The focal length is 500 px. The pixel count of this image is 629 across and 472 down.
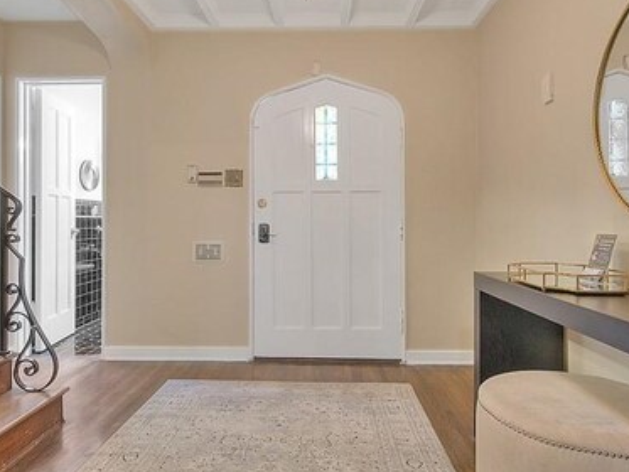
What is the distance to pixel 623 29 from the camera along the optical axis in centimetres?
192

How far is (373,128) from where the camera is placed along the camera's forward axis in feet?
12.5

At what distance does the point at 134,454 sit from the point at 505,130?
2.81 meters

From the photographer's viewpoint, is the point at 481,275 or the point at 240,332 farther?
the point at 240,332

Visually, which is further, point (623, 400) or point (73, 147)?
point (73, 147)

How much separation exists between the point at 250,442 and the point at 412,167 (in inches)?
91.4

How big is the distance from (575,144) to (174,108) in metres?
2.75

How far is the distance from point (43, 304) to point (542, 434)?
3870 millimetres

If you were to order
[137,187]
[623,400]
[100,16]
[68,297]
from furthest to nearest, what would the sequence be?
[68,297] > [137,187] > [100,16] > [623,400]

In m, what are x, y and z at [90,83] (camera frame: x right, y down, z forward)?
(-1.78, -1.21, 3.79)

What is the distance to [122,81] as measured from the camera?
12.3 feet

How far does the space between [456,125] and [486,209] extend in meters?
0.70

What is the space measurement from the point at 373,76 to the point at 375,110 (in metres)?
0.26

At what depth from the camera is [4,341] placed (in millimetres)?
2626

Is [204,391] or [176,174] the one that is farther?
[176,174]

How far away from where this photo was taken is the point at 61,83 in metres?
3.76

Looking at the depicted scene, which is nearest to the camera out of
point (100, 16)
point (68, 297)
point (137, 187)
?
point (100, 16)

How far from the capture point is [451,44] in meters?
3.79

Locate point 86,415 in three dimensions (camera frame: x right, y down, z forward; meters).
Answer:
(-1.26, 0.99, 2.73)

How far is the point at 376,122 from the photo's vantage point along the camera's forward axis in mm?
3809

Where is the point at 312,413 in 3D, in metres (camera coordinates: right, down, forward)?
(-0.02, 0.97, 2.78)

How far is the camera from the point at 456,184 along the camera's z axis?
3829 millimetres

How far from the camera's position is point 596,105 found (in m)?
2.10
